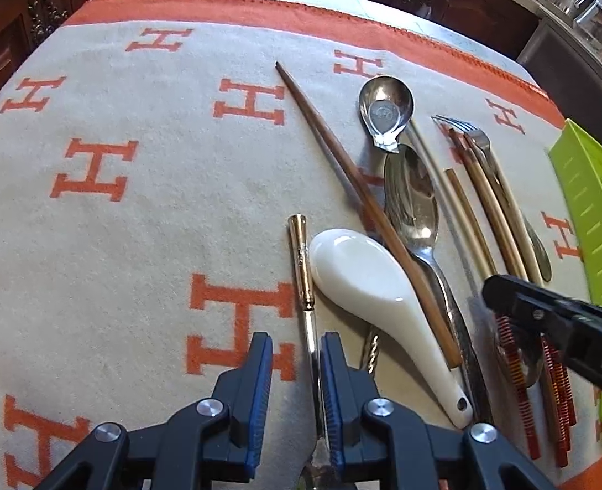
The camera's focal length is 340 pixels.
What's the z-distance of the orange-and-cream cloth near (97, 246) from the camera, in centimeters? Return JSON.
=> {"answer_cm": 14.2}
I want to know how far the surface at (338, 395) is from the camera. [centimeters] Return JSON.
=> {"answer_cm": 8.3}
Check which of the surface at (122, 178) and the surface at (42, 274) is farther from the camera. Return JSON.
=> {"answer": "surface at (122, 178)"}
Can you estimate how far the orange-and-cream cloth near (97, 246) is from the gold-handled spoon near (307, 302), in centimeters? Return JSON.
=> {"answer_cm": 10.3}
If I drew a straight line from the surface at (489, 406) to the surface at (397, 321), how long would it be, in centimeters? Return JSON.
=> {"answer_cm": 7.4}
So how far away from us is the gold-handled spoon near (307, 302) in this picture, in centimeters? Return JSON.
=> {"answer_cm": 15.0}
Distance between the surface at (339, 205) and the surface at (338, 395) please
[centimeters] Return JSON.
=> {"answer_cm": 11.9}
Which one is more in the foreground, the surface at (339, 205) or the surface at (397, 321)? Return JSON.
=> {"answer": "surface at (397, 321)"}
